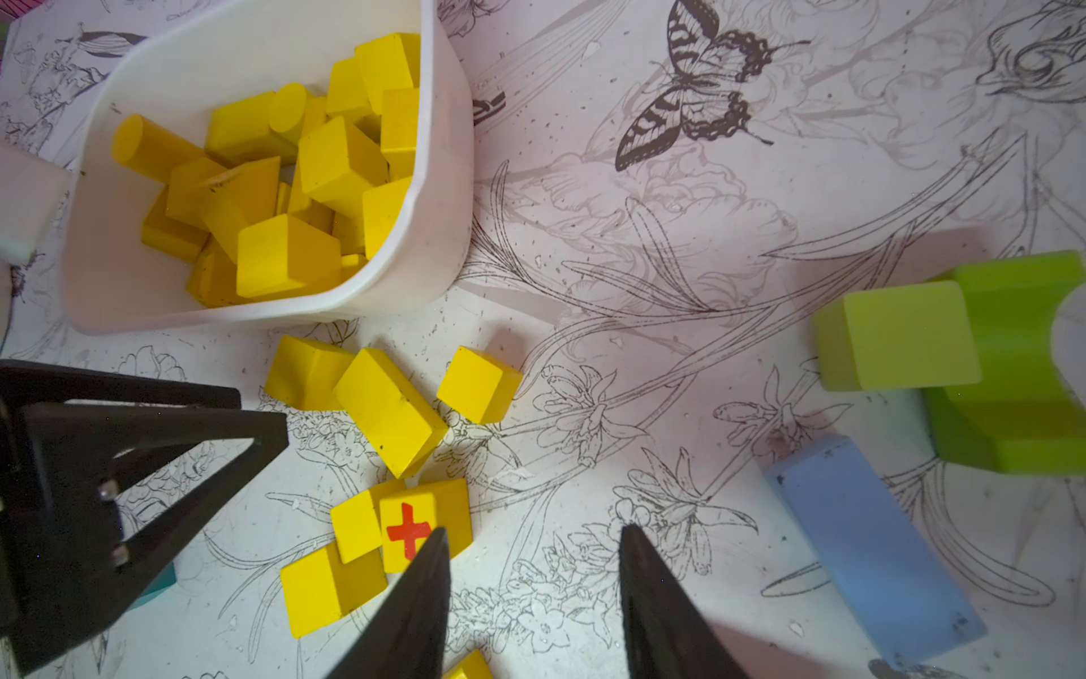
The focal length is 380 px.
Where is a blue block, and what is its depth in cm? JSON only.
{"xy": [869, 546], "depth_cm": 12.5}
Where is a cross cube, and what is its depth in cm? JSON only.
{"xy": [408, 525], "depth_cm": 16.3}
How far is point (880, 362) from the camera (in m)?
0.119
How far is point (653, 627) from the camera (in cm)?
7.0
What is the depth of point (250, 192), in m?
0.200
